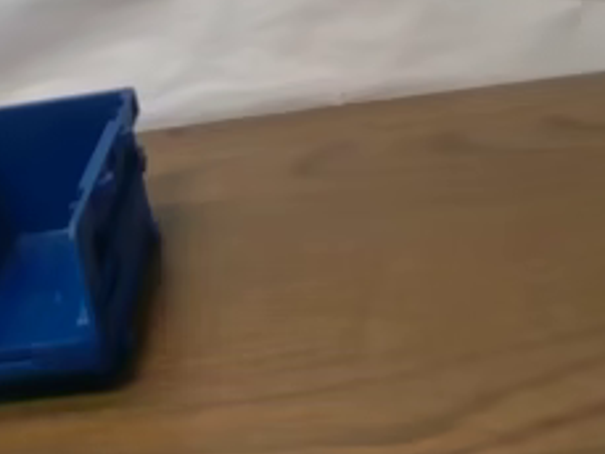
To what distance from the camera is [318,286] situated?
437mm

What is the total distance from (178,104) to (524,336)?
1.093 ft

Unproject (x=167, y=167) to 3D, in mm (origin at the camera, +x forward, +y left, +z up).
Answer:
(577, 89, 40)

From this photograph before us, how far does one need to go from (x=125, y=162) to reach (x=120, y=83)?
7.73 inches

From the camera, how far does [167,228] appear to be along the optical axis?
50.8 cm

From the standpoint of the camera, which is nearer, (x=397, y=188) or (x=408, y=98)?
(x=397, y=188)

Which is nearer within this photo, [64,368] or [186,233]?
[64,368]

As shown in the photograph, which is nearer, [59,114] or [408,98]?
[59,114]

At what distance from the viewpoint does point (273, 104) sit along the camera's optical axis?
623 mm

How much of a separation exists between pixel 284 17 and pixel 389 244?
0.682 feet

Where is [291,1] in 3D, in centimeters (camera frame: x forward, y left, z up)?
(58.3, 0.7, 15.2)

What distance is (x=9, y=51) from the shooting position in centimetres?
59.6

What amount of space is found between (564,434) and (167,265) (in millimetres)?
233

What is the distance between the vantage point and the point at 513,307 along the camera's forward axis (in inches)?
15.77

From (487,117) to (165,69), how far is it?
0.224 metres

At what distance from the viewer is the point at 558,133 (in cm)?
54.4

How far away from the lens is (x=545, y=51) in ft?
1.988

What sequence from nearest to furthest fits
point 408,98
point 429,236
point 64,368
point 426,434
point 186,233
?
point 426,434 < point 64,368 < point 429,236 < point 186,233 < point 408,98

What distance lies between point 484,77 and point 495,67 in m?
0.011

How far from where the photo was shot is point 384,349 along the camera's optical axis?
0.387 m

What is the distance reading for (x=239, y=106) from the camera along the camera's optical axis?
0.623 meters

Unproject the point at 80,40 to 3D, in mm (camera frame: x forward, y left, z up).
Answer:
(594, 151, 127)

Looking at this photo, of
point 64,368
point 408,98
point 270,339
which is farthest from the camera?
point 408,98
